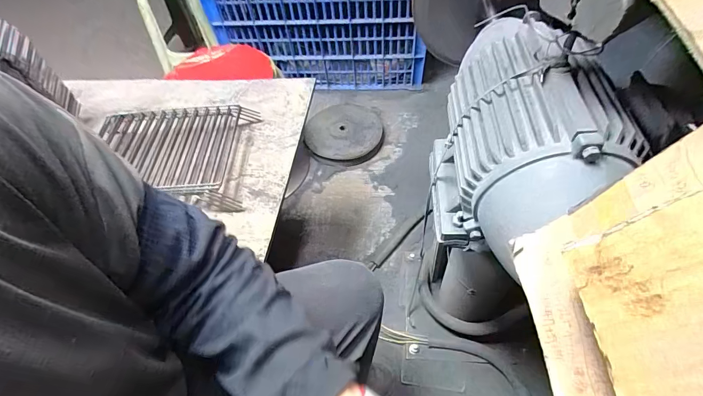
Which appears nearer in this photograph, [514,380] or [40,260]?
[40,260]

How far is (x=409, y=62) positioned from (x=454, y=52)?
37.1 centimetres

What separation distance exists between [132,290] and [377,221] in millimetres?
884

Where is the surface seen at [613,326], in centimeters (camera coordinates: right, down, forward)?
(13.6, 6.7, 18.5)

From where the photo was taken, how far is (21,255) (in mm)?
212

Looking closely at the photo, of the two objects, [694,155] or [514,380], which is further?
[514,380]

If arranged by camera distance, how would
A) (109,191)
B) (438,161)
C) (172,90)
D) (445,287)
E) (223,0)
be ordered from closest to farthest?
(109,191)
(438,161)
(172,90)
(445,287)
(223,0)

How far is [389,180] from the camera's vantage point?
1.254 m

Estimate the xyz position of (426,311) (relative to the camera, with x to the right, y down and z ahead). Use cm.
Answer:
(19.4, 29.0, 92.7)

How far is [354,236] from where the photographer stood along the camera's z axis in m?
1.127

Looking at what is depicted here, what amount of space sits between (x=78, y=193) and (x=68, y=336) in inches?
3.64

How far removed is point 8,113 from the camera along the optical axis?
222 mm

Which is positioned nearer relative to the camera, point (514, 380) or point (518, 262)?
point (518, 262)

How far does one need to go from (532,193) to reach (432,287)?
0.620 metres

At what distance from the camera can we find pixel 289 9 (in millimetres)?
1343

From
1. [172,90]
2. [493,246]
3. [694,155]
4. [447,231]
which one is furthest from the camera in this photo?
[172,90]

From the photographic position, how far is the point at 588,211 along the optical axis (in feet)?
0.831

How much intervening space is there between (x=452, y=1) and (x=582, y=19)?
0.669 m

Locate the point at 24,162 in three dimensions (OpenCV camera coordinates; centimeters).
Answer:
(-19.2, -2.1, 22.3)

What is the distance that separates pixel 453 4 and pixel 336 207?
66.4 cm

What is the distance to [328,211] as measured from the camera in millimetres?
1197

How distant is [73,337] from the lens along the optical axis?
23.1 cm

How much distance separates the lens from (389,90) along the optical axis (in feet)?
5.201
